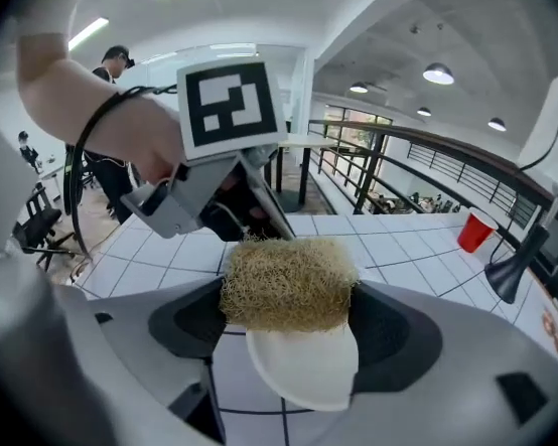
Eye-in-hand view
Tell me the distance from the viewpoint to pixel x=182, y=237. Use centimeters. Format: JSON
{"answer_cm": 22.7}

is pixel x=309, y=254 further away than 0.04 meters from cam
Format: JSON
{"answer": true}

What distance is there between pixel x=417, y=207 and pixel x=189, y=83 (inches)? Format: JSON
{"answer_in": 40.6}

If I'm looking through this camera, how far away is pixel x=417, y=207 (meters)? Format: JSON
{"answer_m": 0.669}

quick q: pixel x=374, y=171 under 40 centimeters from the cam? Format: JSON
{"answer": false}

